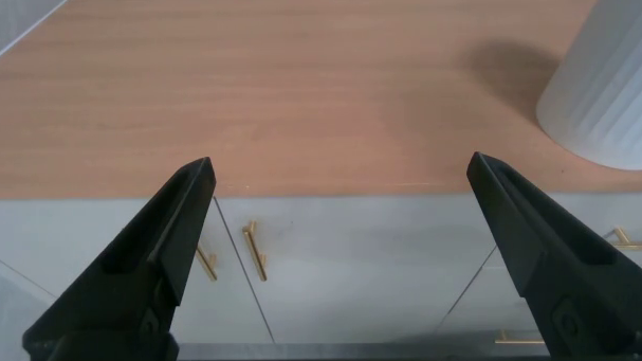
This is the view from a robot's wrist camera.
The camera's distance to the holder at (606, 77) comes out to 36.4 cm.
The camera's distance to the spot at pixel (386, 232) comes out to 49.2 cm.
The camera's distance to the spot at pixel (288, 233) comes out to 49.4 cm.
